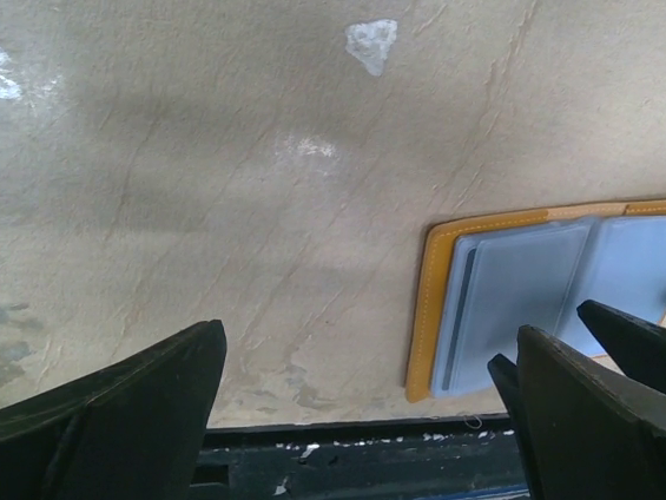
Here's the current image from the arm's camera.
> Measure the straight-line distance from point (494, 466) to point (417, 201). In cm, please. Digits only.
22.1
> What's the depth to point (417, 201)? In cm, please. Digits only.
19.6
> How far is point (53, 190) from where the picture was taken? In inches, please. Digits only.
6.4
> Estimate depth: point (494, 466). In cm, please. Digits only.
32.5
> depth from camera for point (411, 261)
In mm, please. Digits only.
213
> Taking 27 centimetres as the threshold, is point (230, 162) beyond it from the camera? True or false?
False
